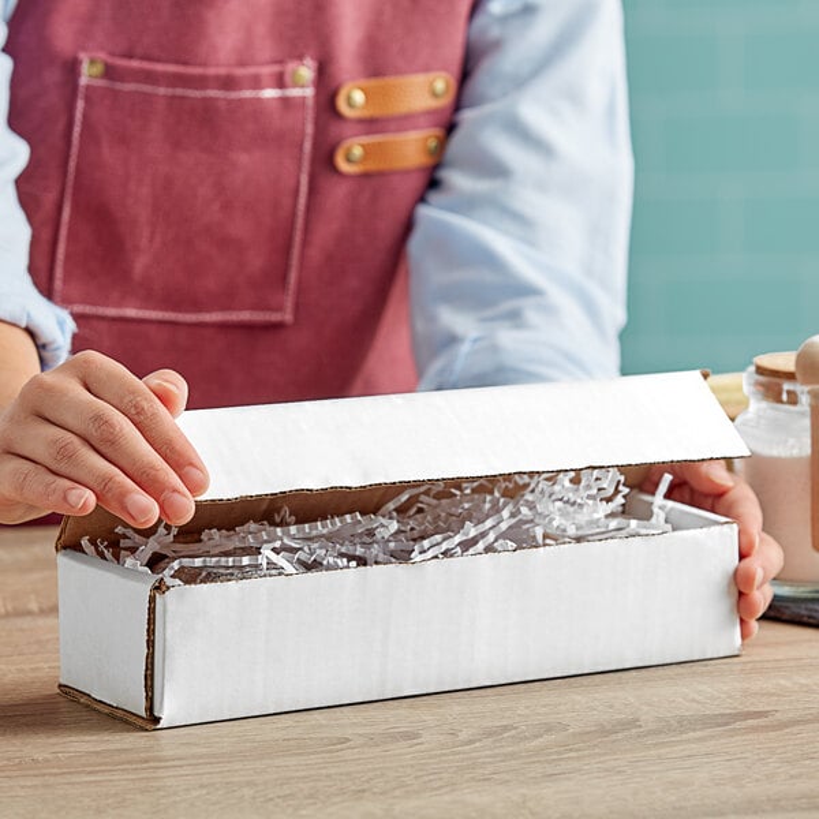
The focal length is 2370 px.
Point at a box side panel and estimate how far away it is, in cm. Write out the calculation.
Pixel: (448, 623)
Edges: (165, 659), (735, 590)
Apparent span = √((735 - 165)² + (659 - 590)²) = 574 px
Physical span ≈ 23.0 cm
Depth = focal length · physical span / apparent span = 2370 · 23.0 / 574 = 95.0 cm
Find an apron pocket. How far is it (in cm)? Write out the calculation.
Pixel: (184, 191)
Edges: (130, 317), (239, 68)
Apparent span = √((239 - 130)² + (317 - 68)²) = 272 px
Physical span ≈ 15.8 cm
Depth = focal length · physical span / apparent span = 2370 · 15.8 / 272 = 137.7 cm
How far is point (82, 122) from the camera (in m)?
1.357
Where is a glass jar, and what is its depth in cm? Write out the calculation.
Pixel: (781, 464)
Edges: (767, 355), (797, 595)
Apparent span = √((797 - 767)² + (595 - 355)²) = 242 px
Physical span ≈ 11.1 cm
Depth = focal length · physical span / apparent span = 2370 · 11.1 / 242 = 108.7 cm
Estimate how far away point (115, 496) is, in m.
0.913
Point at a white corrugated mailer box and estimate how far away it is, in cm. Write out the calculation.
Pixel: (407, 602)
Edges: (63, 624), (745, 449)
Apparent span = √((745 - 63)² + (624 - 449)²) = 704 px
Physical span ≈ 28.3 cm
Depth = focal length · physical span / apparent span = 2370 · 28.3 / 704 = 95.3 cm
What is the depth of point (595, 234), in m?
1.405
